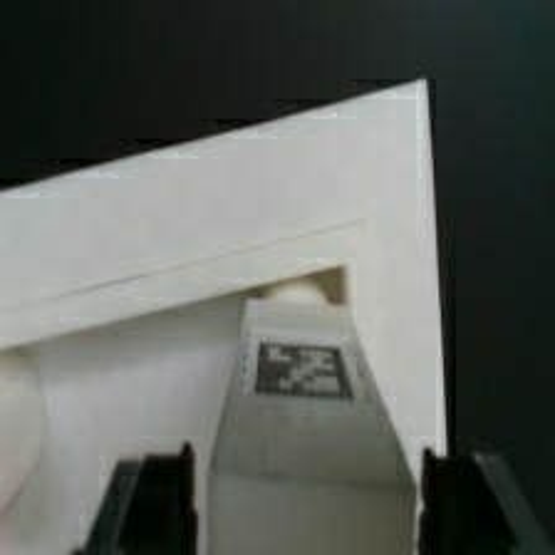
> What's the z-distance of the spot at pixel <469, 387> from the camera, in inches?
5.9
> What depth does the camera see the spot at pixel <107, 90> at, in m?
0.141
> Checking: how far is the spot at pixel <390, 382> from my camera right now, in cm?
12.0
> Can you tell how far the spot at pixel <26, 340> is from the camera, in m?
0.120
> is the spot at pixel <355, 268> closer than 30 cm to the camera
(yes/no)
Yes.
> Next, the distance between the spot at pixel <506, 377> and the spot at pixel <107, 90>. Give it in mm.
160
